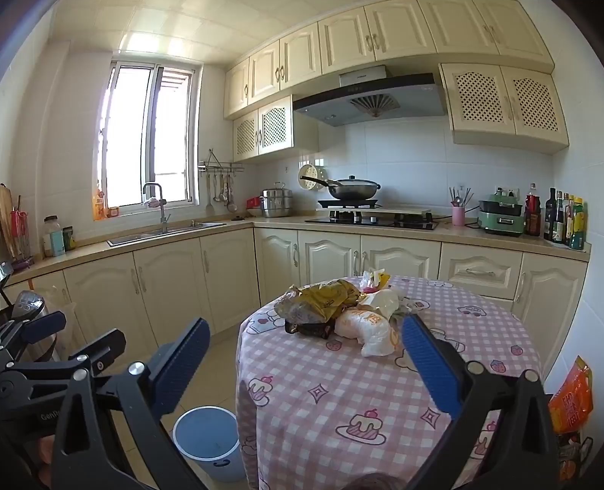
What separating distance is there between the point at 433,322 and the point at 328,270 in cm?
91.7

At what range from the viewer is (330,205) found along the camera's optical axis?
4.617 feet

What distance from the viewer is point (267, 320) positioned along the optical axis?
1.419 feet

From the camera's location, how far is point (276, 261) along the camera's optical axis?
1.533 meters

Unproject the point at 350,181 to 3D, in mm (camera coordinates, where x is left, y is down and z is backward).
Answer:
(-295, -388, -1369)

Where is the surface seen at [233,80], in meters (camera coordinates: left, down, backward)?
(0.637, -1.534, -1.722)

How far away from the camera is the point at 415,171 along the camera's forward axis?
1.387m

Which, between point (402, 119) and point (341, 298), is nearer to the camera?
point (341, 298)

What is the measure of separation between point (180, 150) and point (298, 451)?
218.6 cm

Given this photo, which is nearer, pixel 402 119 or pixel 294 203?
pixel 402 119

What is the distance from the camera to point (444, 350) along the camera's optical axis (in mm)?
73

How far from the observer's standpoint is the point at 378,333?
300 millimetres

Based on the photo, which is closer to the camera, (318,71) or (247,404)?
(247,404)

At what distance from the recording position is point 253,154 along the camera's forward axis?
187.6 cm

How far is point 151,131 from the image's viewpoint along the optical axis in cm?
144.7

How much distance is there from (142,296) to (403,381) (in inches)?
49.33

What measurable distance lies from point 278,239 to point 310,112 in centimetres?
87.4

